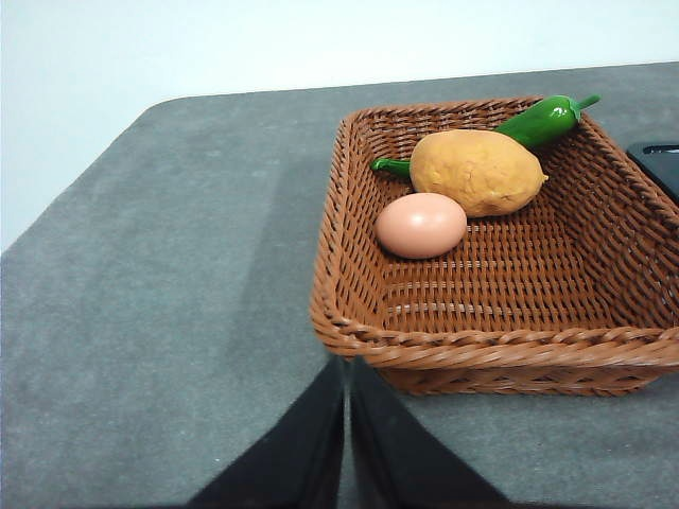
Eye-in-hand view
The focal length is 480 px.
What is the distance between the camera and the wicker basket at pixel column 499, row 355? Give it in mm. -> About 191 mm
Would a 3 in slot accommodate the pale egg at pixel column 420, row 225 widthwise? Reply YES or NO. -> YES
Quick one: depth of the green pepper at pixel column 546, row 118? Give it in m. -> About 0.367 m
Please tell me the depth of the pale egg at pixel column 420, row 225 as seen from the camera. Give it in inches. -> About 12.0 in
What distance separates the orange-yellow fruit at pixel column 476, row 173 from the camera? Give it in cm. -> About 32.6 cm
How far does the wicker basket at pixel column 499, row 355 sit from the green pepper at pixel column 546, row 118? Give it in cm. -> About 24.5 cm
